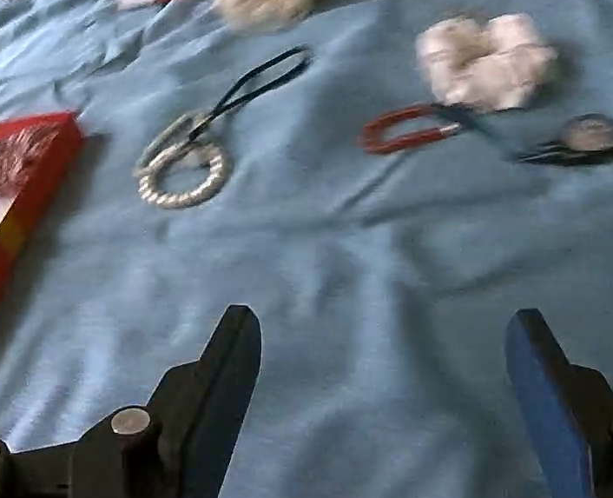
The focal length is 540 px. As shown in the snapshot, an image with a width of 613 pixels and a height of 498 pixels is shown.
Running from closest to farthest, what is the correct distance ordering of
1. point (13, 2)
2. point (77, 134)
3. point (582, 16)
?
point (582, 16) → point (77, 134) → point (13, 2)

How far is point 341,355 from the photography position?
0.862 ft

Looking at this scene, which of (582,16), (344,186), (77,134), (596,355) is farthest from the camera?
(77,134)

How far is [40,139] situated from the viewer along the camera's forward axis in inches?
17.17

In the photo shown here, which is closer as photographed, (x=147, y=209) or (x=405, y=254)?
(x=405, y=254)

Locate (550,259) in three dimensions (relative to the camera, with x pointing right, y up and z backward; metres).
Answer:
(0.127, -0.008, -0.259)

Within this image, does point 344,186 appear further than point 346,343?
Yes

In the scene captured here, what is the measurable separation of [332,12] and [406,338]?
1.130ft

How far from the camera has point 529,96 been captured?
1.069 ft

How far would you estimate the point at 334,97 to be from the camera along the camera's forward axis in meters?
0.380

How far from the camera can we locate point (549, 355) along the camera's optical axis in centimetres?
9.0

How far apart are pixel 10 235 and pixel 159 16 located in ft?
1.117

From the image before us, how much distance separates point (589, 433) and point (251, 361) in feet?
0.227

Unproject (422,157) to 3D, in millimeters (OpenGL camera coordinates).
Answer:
(74, 58, -333)

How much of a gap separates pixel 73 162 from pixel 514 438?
0.412m

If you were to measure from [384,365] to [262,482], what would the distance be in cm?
8.1

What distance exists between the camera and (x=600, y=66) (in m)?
0.324

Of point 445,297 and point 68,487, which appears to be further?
point 445,297

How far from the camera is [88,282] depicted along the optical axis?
0.345m

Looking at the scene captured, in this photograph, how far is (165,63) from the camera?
498 millimetres

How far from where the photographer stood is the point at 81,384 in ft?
0.955

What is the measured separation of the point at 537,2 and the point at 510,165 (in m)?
0.206

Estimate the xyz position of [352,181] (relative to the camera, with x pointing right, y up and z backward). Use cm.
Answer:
(2.9, 4.3, -33.7)
